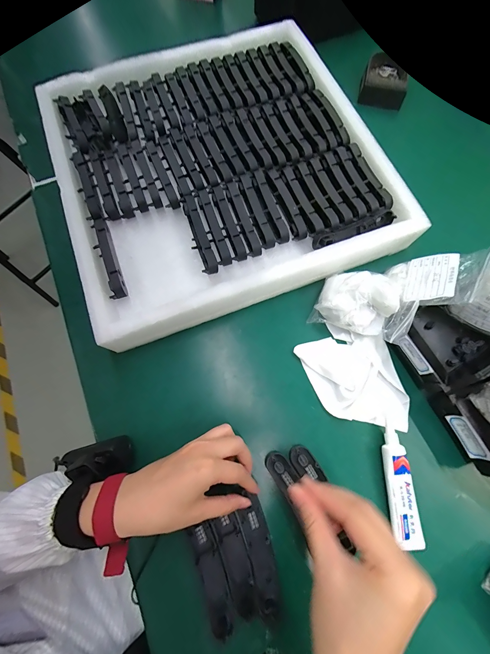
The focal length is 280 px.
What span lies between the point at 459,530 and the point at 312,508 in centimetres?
24.2

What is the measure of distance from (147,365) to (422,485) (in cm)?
37.8

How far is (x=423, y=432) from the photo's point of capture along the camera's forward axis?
0.363 metres

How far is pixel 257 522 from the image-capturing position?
31.3 cm

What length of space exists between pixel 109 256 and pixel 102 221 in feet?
0.220

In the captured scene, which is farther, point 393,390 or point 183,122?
point 183,122

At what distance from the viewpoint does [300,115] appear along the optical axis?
0.448 meters

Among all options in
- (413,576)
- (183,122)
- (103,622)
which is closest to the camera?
(413,576)

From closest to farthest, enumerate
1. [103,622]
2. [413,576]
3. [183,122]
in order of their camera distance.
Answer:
[413,576] < [103,622] < [183,122]

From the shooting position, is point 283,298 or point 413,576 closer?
point 413,576

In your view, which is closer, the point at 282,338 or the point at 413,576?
the point at 413,576

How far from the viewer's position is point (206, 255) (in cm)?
37.4

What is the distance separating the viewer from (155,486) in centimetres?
25.8

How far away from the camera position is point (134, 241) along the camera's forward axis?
1.375 ft

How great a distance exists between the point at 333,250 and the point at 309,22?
49.9cm

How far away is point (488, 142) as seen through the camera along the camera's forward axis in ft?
1.632

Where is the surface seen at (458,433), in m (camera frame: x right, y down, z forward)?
(0.255, 0.127, 0.332)

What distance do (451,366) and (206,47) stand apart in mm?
640

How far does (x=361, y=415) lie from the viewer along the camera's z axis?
35.3 centimetres

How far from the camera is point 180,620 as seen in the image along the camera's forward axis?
0.970ft

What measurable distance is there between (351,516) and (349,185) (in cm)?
40.8

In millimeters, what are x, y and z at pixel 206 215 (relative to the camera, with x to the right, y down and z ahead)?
(-54, -159, 396)

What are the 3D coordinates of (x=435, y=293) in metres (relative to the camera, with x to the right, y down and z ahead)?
(0.221, -0.039, 0.323)
